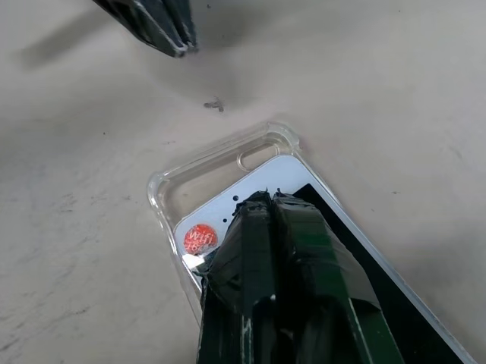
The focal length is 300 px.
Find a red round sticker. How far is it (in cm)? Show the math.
Position in the image: (201, 238)
Edges: (185, 246), (214, 231)
Size in the image = sqrt((214 - 185)^2 + (246 - 231)^2) = 33 px
True size: about 1.1 cm
Depth = focal length * true size / size in the image = 300 * 1.1 / 33 = 10.0 cm
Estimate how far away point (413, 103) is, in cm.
12.1
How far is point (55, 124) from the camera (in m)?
0.125
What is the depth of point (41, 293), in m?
0.106
